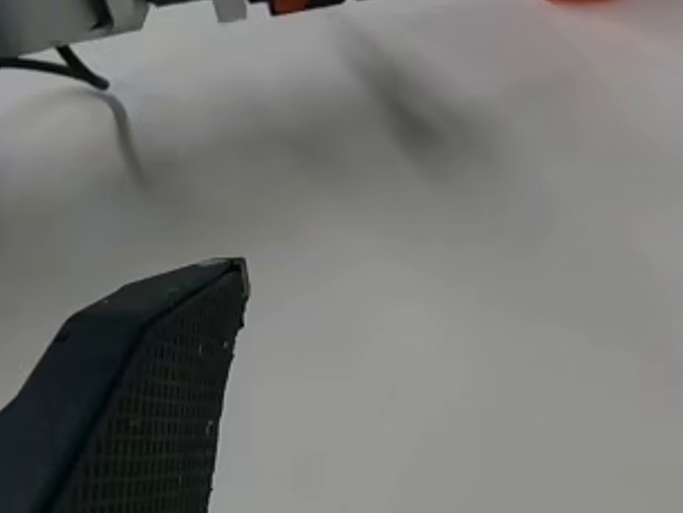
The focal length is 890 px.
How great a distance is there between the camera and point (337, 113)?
0.38m

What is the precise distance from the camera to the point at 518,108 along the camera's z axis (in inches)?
13.89

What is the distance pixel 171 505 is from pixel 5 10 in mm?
264

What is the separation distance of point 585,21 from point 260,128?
158mm

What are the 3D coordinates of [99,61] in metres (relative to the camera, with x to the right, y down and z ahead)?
(-0.118, -0.097, 0.449)

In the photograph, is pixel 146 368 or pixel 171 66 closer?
pixel 146 368

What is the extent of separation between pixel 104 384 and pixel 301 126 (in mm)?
307

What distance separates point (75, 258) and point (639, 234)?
20.2 cm

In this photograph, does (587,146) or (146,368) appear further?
(587,146)

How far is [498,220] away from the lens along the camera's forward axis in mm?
308

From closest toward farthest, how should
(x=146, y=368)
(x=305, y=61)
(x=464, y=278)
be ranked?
(x=146, y=368), (x=464, y=278), (x=305, y=61)

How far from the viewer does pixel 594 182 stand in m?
0.31

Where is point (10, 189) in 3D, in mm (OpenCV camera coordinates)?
(-134, -28, 379)

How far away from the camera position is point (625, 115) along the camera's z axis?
13.27 inches

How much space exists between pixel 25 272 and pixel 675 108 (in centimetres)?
25.3

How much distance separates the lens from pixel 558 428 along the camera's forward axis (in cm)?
24.0

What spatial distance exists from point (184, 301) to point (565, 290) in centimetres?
20.9

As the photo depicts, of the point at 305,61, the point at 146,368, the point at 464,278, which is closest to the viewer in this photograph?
the point at 146,368

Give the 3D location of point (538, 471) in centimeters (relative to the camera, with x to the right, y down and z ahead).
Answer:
(5.2, 5.7, 23.2)

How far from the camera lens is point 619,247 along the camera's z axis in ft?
0.94

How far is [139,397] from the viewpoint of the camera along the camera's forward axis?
7.4 centimetres

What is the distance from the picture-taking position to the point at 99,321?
0.08 m

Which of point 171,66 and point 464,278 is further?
point 171,66
